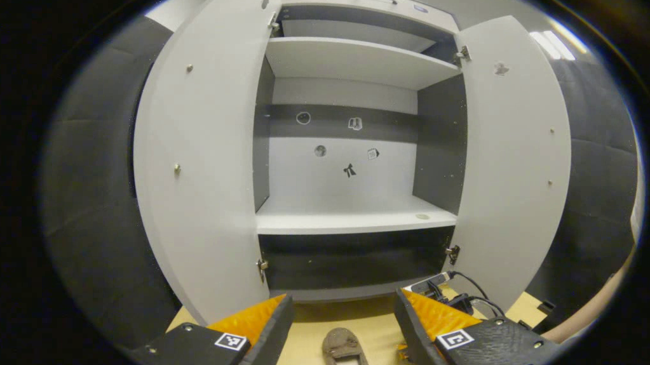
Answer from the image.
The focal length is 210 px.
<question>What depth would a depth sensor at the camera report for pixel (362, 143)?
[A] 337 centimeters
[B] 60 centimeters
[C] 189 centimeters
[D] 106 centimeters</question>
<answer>B</answer>
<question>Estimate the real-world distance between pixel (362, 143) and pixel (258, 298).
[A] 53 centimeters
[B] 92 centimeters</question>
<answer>A</answer>
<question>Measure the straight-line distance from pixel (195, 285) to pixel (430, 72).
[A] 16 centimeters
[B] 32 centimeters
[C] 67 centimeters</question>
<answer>C</answer>
